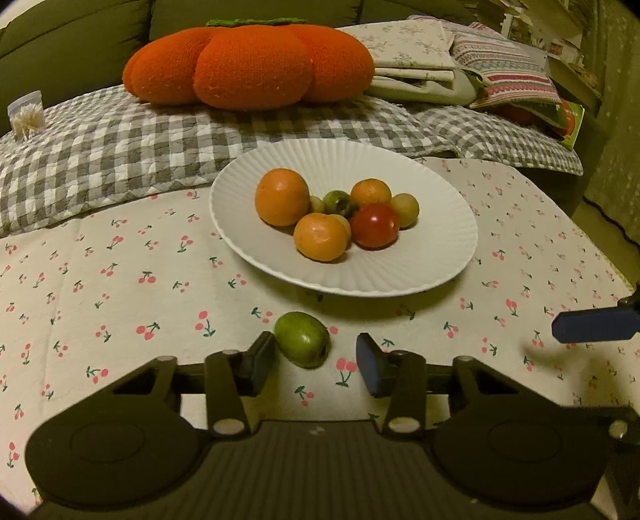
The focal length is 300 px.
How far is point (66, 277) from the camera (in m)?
0.18
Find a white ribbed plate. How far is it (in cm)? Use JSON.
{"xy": [432, 256], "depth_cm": 20.1}
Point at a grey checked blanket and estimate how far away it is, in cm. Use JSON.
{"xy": [120, 148], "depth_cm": 24.3}
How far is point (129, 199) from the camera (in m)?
0.25
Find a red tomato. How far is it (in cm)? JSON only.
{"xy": [375, 225], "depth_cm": 21.2}
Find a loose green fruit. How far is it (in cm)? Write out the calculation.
Pixel: (303, 339)
Endpoints: (289, 361), (314, 317)
Apparent size = √((314 − 289)² + (361 − 317)²) = 51 px
Real size ≈ 2.7 cm
Depth = focal length × real size / apparent size = 300 × 2.7 / 51 = 15.9 cm
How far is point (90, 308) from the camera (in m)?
0.17
